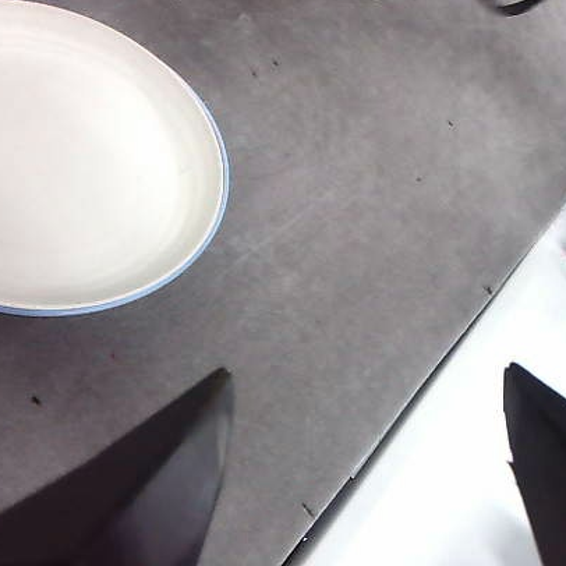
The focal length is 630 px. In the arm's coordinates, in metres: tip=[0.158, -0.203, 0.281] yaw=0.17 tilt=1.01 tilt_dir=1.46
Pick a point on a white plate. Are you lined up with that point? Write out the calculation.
White plate: at (73, 176)
Going straight down, the gripper lands at: (168, 555)
Gap right in the image ≈ -0.089 m
Gap up in the image ≈ 0.177 m
Image right, in the arm's axes = (cos(yaw), sin(yaw)) = (cos(0.17), sin(0.17)) = (0.986, 0.169)
Image up, in the arm's axes = (-sin(yaw), cos(yaw)) = (-0.169, 0.986)
Move = gap right × image right + gap up × image up = -0.089 × (0.986, 0.169) + 0.177 × (-0.169, 0.986) = (-0.118, 0.159) m
New position = tip + move = (0.158, -0.203) + (-0.118, 0.159) = (0.040, -0.044) m
Length of the move = √((-0.118)² + 0.159²) = 0.198 m
Lined up (within 0.02 m)? 0.198 ≥ 0.02, so no
